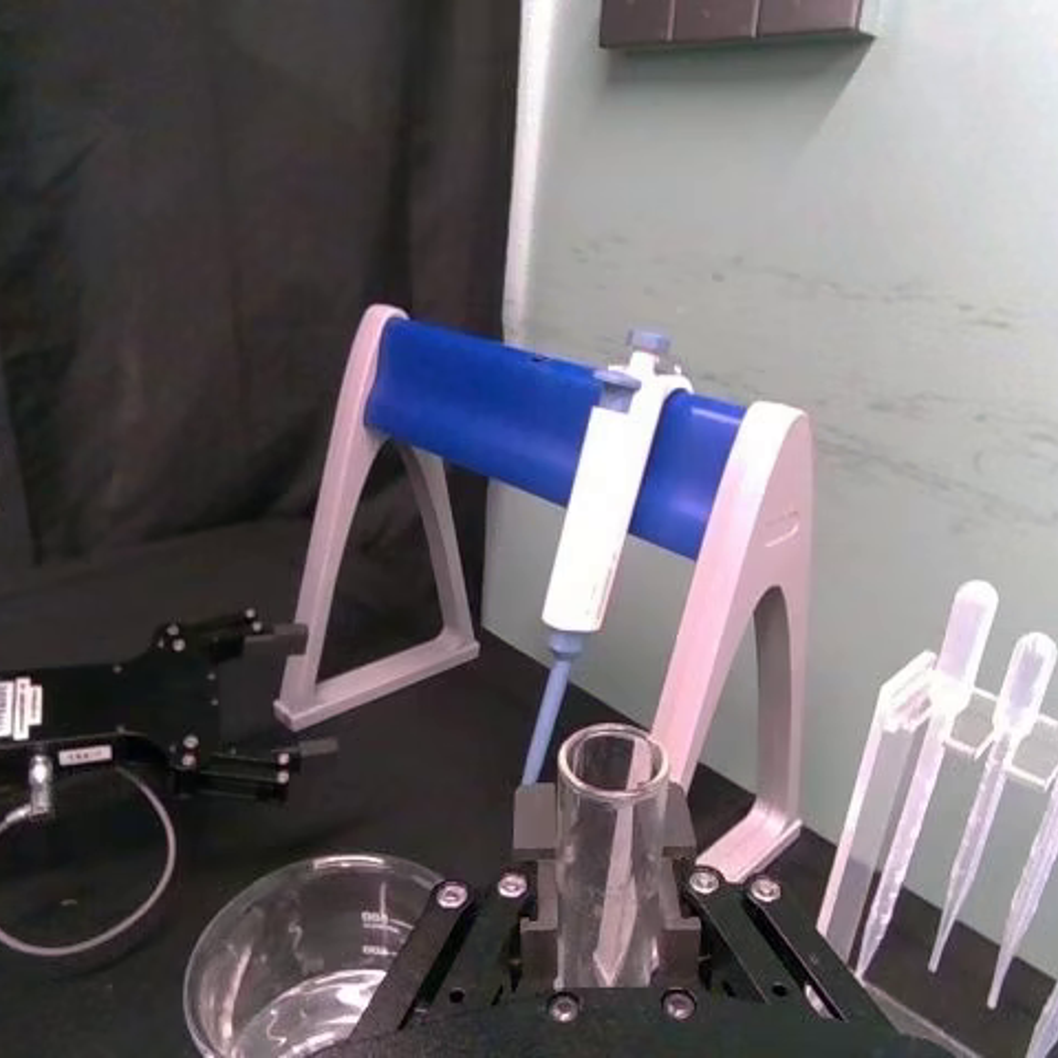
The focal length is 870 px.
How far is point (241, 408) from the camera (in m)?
0.844
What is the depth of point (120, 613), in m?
0.714
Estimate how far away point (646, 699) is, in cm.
102.1
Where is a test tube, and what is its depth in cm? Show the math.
Position in the image: (611, 770)
Opposite edges: (558, 854), (659, 856)
Apparent size = sqrt((659 - 558)^2 + (856 - 854)^2) = 101 px
Real size ≈ 1.6 cm
Depth = focal length * real size / apparent size = 870 * 1.6 / 101 = 13.8 cm
